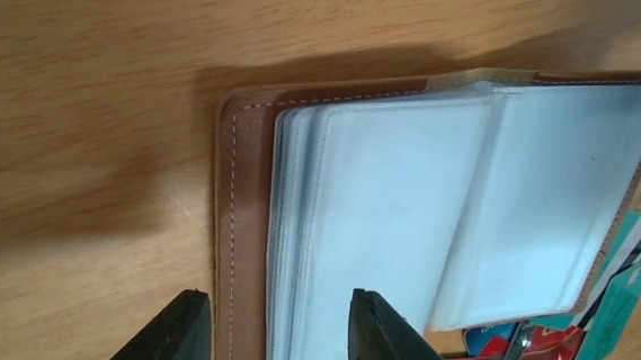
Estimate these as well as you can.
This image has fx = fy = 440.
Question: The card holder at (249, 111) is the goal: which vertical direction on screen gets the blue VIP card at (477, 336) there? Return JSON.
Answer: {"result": "up"}

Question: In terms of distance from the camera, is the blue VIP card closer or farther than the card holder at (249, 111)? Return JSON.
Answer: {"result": "farther"}

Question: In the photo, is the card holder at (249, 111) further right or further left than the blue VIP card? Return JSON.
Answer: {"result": "left"}

